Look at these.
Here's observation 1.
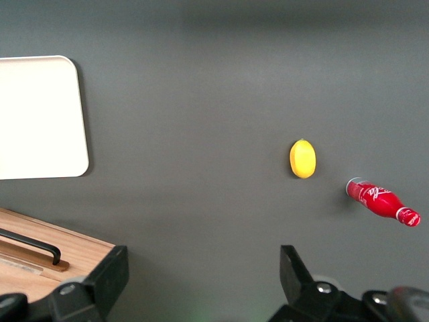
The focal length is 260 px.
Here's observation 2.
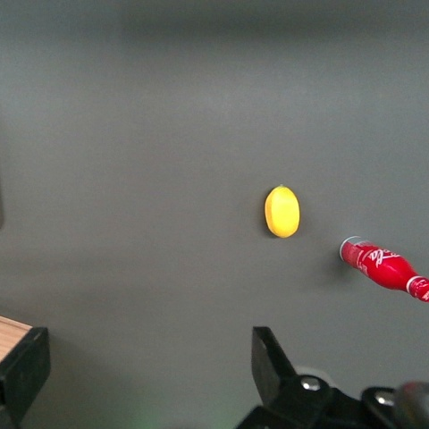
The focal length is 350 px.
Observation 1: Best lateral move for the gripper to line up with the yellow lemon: right.
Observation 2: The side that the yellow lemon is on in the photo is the right.
